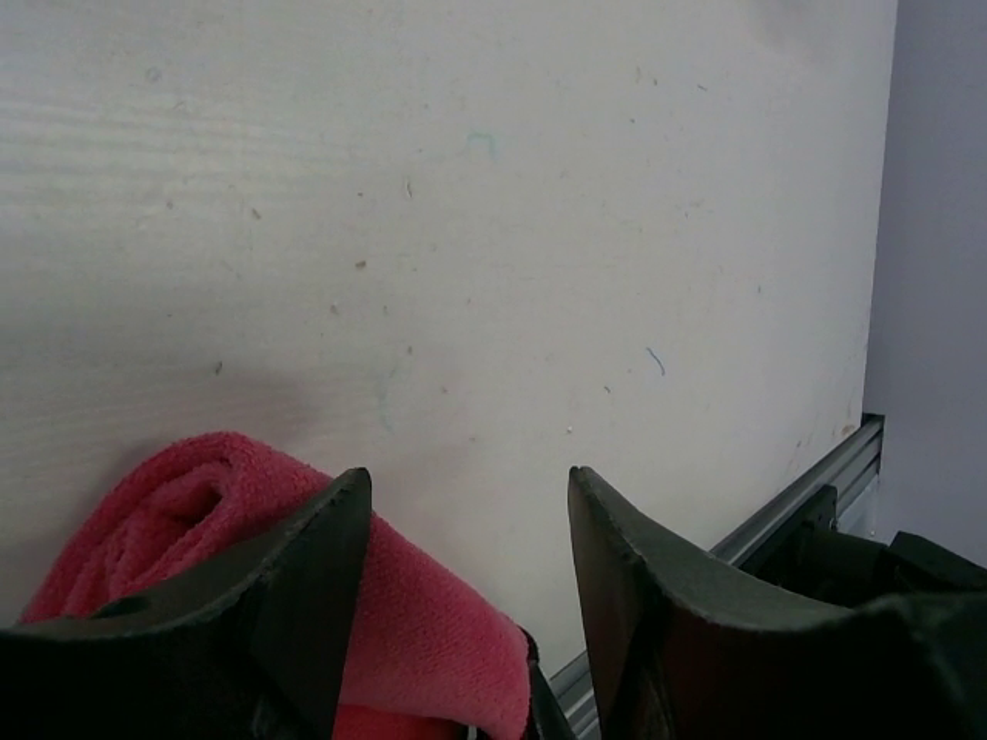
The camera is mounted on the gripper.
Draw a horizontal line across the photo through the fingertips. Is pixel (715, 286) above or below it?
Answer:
above
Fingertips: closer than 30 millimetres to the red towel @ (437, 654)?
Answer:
no
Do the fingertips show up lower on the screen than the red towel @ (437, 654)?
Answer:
no
